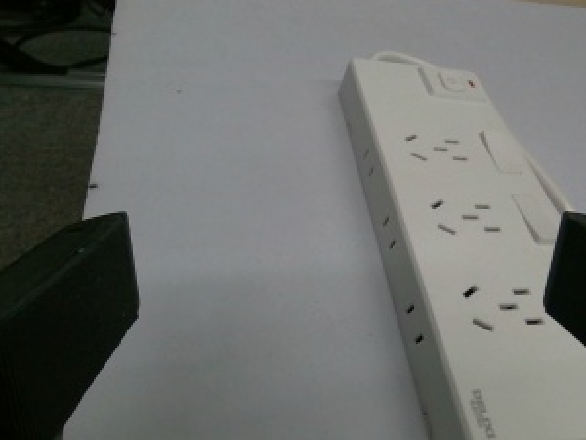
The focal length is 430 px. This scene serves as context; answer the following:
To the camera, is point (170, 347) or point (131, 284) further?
point (170, 347)

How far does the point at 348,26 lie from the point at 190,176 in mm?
197

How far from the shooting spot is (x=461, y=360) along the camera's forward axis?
0.477ft

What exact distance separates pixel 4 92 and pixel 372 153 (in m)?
1.238

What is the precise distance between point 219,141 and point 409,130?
100 millimetres

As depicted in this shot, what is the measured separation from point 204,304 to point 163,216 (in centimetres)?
4.8

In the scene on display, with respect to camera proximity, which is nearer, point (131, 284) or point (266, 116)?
point (131, 284)

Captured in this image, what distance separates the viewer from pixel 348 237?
0.203m

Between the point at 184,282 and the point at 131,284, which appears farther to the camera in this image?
the point at 184,282

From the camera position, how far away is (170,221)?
0.631ft

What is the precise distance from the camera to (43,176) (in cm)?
98.8

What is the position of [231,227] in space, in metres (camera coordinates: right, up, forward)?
(-0.028, -0.004, 0.196)

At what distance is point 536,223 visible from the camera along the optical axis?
0.625 ft

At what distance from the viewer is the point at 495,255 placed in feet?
0.582

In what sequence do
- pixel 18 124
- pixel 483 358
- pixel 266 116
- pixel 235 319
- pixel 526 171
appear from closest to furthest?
pixel 483 358 → pixel 235 319 → pixel 526 171 → pixel 266 116 → pixel 18 124

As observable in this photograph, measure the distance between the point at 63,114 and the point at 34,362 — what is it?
1222mm

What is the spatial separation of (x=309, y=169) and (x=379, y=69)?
80 millimetres

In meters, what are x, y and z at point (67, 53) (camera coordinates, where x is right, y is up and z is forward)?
(-0.645, 0.475, 1.240)

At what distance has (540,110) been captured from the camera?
0.987 ft

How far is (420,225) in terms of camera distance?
7.12 inches

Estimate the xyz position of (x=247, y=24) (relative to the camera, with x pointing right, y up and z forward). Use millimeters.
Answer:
(-32, 139, 304)

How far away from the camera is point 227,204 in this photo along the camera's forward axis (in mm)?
203

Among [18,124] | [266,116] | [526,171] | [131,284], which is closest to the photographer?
[131,284]
